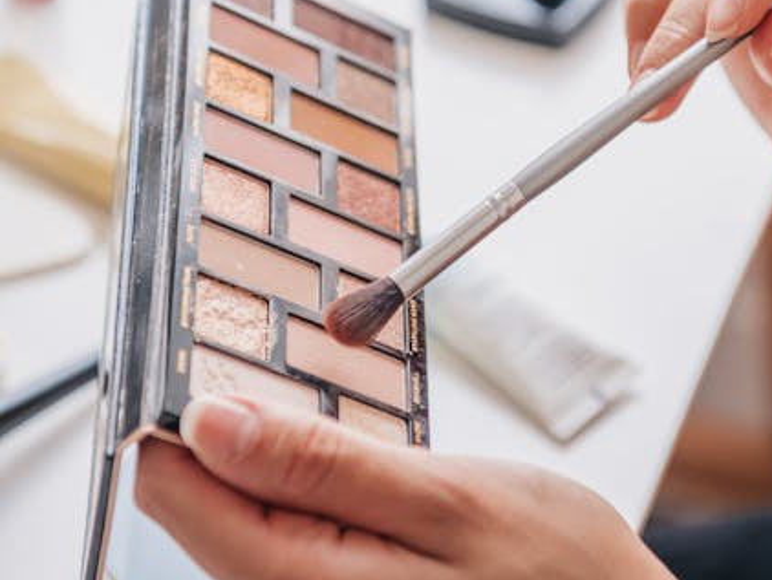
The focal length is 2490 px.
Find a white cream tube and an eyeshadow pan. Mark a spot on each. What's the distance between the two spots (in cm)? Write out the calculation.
White cream tube: at (525, 350), depth ~ 84.5 cm
Eyeshadow pan: at (246, 381), depth ~ 68.5 cm
Offset across the image ~ 8.2 cm
Depth offset = 84.5 - 68.5 = 16.0 cm
Total distance = sqrt(offset across the image**2 + depth offset**2) = sqrt(8.2**2 + 16.0**2) = 18.0 cm
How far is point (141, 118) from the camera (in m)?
0.739
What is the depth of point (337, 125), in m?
0.780
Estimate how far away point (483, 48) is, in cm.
100.0
